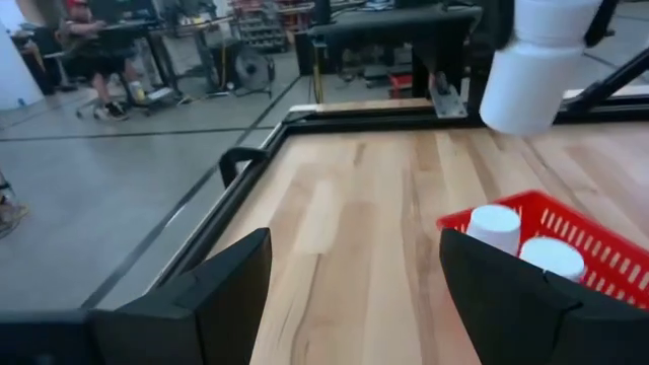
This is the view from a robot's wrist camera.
What distance is the white pill bottle from the robot's fingertips?

125 mm

What distance is the basket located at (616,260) from the robot's fingertips?

254 mm

